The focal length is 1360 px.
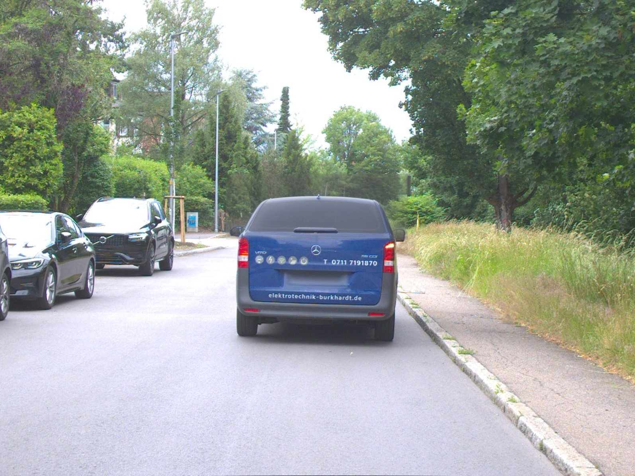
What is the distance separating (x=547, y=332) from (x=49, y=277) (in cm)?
703

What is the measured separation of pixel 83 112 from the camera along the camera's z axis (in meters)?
45.5

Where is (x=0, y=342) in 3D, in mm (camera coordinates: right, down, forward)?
(-3439, 1125, 14795)

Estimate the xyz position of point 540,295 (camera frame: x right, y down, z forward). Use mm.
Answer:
(2987, 771, 18237)

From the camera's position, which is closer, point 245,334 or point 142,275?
point 245,334

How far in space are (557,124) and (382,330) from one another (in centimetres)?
354

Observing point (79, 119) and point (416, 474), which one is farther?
point (79, 119)

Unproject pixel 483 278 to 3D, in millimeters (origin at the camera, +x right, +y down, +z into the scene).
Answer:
(3114, 762, 25561)

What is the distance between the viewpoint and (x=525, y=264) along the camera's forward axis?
838 inches

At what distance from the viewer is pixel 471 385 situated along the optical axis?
40.4 ft

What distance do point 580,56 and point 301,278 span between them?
3.81 m

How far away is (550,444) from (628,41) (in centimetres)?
714

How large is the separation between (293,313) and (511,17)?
4435 mm

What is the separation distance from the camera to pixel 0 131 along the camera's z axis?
42017 millimetres

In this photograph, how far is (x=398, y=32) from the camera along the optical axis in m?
55.5

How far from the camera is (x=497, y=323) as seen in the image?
18.7 meters

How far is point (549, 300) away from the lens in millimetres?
17898

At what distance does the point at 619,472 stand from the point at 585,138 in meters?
9.93

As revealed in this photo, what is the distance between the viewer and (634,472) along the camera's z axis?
25.3 feet

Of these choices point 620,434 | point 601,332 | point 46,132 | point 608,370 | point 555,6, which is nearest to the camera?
point 620,434

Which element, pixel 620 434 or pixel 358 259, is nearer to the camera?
pixel 620 434

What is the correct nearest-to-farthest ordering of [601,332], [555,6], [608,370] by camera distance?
1. [608,370]
2. [601,332]
3. [555,6]

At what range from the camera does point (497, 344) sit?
15390 millimetres
